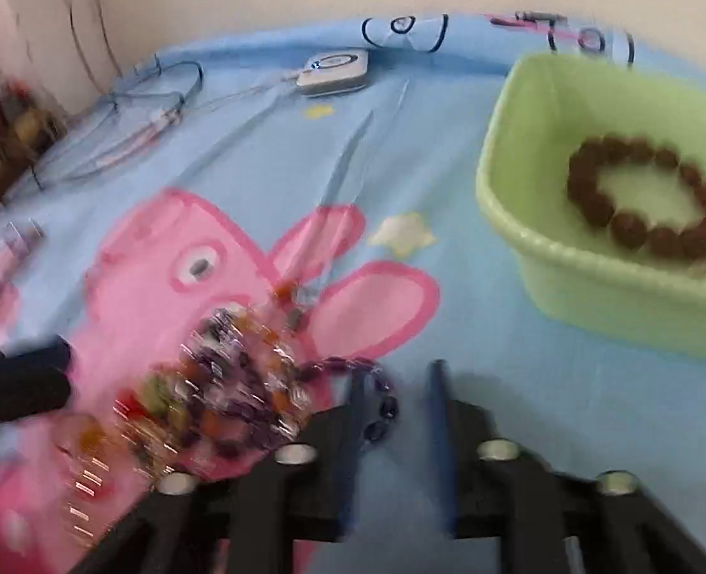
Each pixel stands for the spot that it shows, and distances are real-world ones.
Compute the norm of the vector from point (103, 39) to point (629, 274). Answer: 820 mm
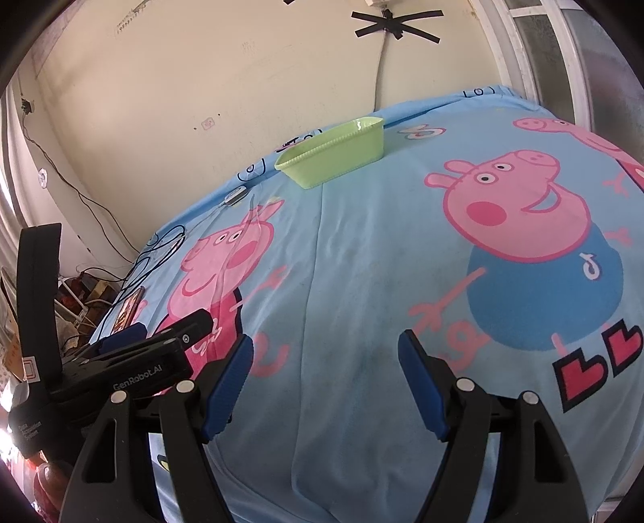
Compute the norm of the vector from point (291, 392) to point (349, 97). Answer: 583 mm
